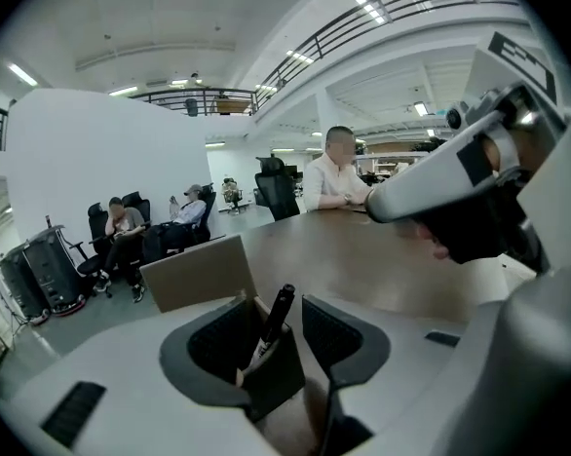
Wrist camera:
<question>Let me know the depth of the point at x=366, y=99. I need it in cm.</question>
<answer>243.5 cm.</answer>
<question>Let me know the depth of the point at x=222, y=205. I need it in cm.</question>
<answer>452.8 cm.</answer>
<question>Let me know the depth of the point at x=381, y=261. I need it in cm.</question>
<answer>31.4 cm.</answer>
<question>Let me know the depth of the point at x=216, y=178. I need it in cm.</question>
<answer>431.7 cm.</answer>
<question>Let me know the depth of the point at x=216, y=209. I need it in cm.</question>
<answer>230.3 cm.</answer>
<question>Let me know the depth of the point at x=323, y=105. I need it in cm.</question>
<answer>191.2 cm.</answer>
